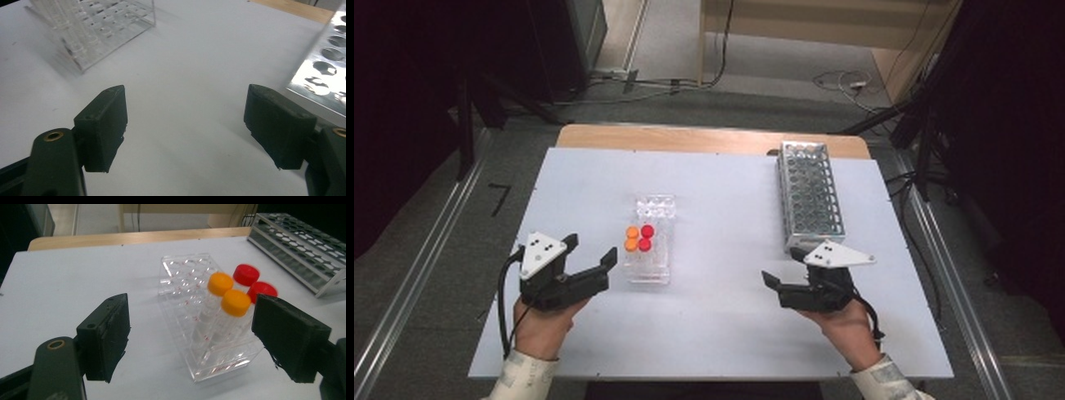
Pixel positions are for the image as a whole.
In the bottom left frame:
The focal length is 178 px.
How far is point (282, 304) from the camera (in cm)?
8.2
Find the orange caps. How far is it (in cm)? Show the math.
Pixel: (228, 293)
Edges: (223, 296), (247, 309)
Size in pixels = √((247 − 223)² + (309 − 296)²) = 27 px
Physical size ≈ 2.1 cm
Depth = focal length × physical size ÷ size in pixels = 178 × 2.1 ÷ 27 = 13.8 cm
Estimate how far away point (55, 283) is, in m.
0.293
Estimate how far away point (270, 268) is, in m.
0.405
